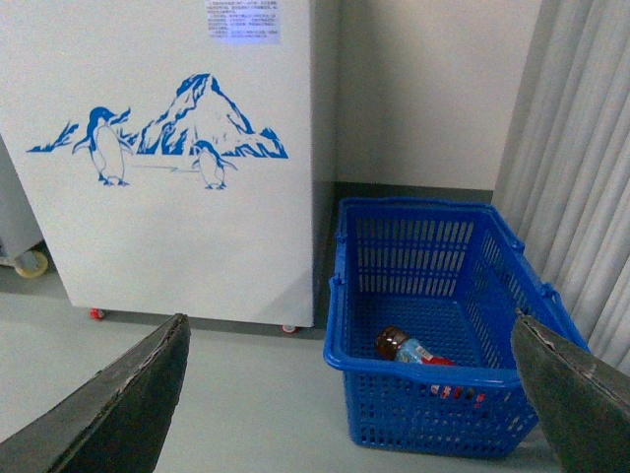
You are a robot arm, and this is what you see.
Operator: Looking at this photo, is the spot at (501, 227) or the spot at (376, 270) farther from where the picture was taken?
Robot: The spot at (376, 270).
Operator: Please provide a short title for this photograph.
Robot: Bottle in a Blue Crate
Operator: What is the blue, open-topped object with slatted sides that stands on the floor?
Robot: A plastic crate
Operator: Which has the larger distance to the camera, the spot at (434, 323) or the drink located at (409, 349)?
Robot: The spot at (434, 323).
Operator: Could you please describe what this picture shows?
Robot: The picture shows a blue plastic crate with a bottle lying inside it, beside a large white cabinet decorated with a blue drawing of penguins and mountains, with two dark gripper fingers visible in the foreground.
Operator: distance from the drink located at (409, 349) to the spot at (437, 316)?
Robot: About 0.188 metres.
